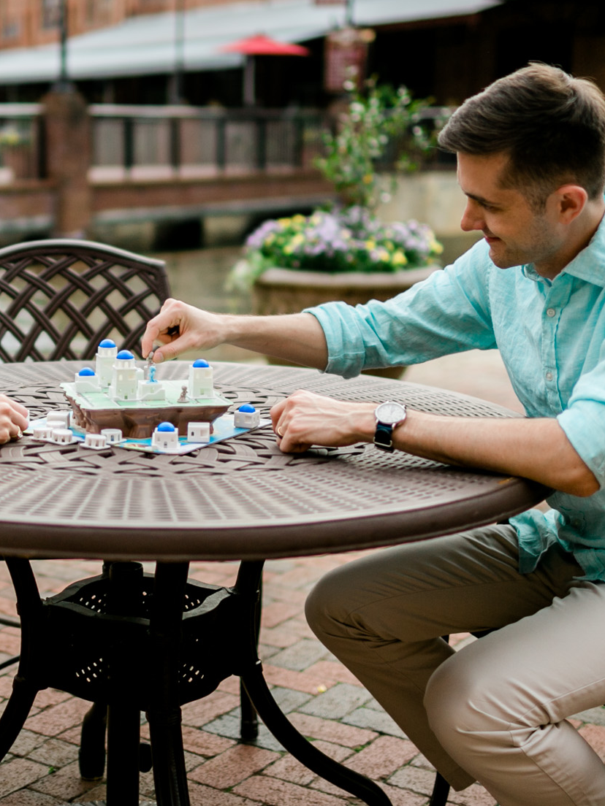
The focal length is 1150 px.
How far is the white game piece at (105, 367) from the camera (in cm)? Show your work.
Edge pixels: (108, 339), (100, 388)
Physical size ≈ 9.8 cm
Size in pixels = sqrt((108 - 100)^2 + (388 - 339)^2) = 50 px
Distance = focal length * physical size / size in pixels = 1150 * 9.8 / 50 = 225.4 cm
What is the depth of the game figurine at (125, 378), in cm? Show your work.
Edge pixels: (129, 351), (126, 400)
Physical size ≈ 9.4 cm
Size in pixels = sqrt((129 - 126)^2 + (400 - 351)^2) = 49 px
Distance = focal length * physical size / size in pixels = 1150 * 9.4 / 49 = 220.6 cm
